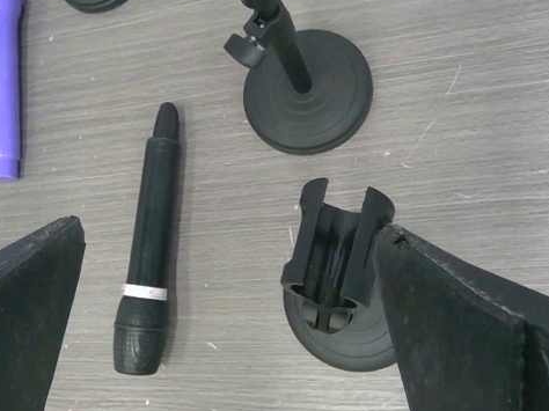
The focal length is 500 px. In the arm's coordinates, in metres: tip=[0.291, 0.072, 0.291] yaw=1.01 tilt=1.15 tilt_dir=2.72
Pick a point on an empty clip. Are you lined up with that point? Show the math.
Empty clip: pixel (336, 257)
Where the gripper would land if lowered vertically: (332, 278)
Offset right in the picture ≈ 0.024 m
Offset up in the picture ≈ -0.001 m
Picture right, in the arm's axes = (cos(yaw), sin(yaw)) = (cos(1.01), sin(1.01)) = (0.532, 0.847)
Picture up, in the arm's axes = (-sin(yaw), cos(yaw)) = (-0.847, 0.532)
Move = offset right × picture right + offset up × picture up = 0.024 × (0.532, 0.847) + (-0.001) × (-0.847, 0.532) = (0.014, 0.020) m
New position = tip + move = (0.291, 0.072) + (0.014, 0.020) = (0.305, 0.092) m
Distance to move = √(0.014² + 0.020²) = 0.024 m
Lined up (within 0.02 m)? 0.024 ≥ 0.02, so no
